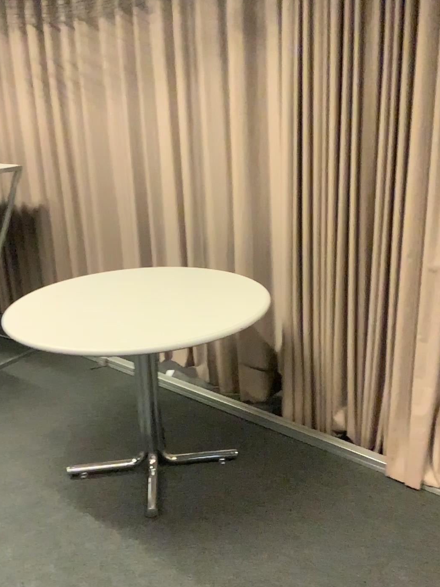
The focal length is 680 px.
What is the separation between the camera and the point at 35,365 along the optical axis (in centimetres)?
381

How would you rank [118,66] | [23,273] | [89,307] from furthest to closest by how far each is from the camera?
1. [23,273]
2. [118,66]
3. [89,307]

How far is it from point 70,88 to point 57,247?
3.16 ft

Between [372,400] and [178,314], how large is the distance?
910mm

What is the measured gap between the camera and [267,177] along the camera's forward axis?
9.50ft

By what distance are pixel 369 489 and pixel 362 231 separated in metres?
0.98

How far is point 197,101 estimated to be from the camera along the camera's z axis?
3.03 meters

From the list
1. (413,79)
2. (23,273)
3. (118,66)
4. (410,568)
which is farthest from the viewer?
(23,273)

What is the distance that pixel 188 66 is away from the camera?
9.90 ft

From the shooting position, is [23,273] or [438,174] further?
[23,273]

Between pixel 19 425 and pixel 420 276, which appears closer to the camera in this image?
pixel 420 276

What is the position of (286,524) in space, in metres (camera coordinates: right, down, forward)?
(0.24, 0.81, 2.39)

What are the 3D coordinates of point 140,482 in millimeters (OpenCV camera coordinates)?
(-311, 742, 2669)

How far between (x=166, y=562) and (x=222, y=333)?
771mm

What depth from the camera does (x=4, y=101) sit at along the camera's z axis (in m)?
4.11

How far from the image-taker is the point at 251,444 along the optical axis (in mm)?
2933

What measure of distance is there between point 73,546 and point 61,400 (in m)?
1.17

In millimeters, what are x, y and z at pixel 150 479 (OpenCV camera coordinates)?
(-255, 679, 2484)

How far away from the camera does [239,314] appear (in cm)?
237

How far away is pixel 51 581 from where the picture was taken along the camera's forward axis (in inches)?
85.5

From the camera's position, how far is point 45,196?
4.08m

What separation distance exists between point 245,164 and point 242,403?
114 centimetres

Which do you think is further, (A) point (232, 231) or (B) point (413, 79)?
(A) point (232, 231)
